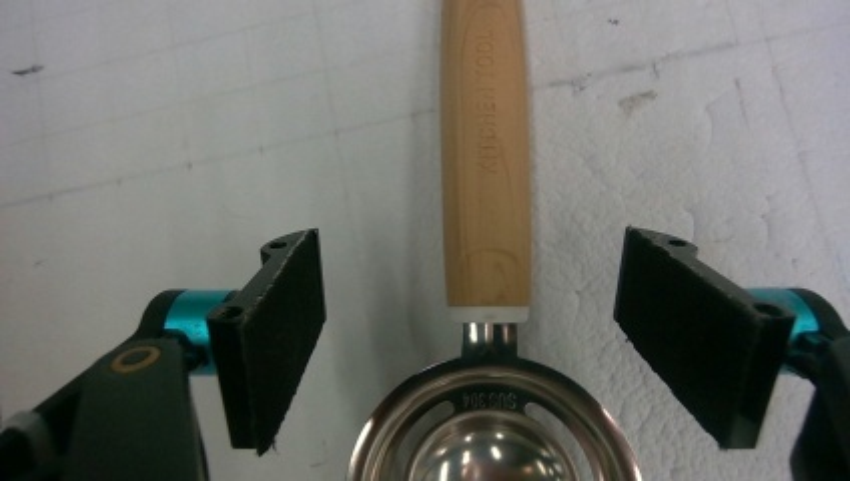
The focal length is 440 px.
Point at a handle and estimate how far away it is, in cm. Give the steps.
Location: (486, 151)
Endpoints: (442, 155), (528, 155)
Span in the image = 528 - 442 = 86 px
True span: about 2.2 cm
Depth = focal length * true span / span in the image = 440 * 2.2 / 86 = 11.3 cm
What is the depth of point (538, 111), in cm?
12.6
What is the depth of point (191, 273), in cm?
13.1
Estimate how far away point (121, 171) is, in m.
0.137
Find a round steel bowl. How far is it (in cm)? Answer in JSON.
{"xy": [492, 429], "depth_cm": 8.5}
